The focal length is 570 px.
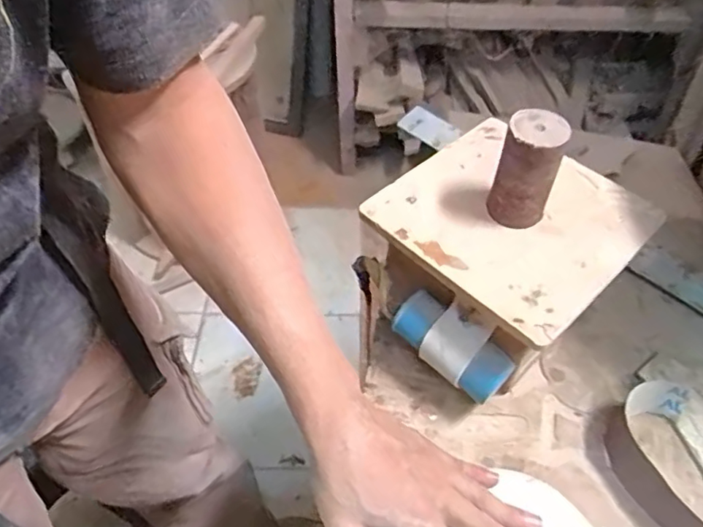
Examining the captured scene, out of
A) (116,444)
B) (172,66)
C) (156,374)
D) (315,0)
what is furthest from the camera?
(315,0)

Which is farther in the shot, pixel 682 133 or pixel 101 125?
pixel 682 133

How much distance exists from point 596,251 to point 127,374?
432mm

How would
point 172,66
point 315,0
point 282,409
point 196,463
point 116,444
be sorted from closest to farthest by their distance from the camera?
point 172,66 → point 116,444 → point 196,463 → point 282,409 → point 315,0

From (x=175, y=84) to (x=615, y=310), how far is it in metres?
0.483

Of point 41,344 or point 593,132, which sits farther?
point 593,132

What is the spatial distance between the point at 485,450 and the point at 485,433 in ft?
0.051

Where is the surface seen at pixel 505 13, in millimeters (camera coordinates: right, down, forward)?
(385, -622, 1404)

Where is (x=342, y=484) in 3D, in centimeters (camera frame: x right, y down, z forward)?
(-0.6, 14.1, 36.2)

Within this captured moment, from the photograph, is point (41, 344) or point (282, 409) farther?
point (282, 409)

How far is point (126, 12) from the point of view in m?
0.279

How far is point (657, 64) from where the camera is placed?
141.4 centimetres

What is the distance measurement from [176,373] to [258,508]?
386 millimetres

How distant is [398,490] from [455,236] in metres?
0.211

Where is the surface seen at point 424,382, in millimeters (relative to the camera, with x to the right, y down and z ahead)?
(71, 114, 543)

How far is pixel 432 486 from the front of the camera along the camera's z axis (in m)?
0.379

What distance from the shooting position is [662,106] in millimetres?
1424

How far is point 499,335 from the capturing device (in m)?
0.481

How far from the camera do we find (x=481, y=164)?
0.539m

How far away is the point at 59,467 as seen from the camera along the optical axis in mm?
590

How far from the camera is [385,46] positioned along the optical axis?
143.4cm

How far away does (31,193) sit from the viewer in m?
0.337

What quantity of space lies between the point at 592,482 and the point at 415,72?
120.7 centimetres
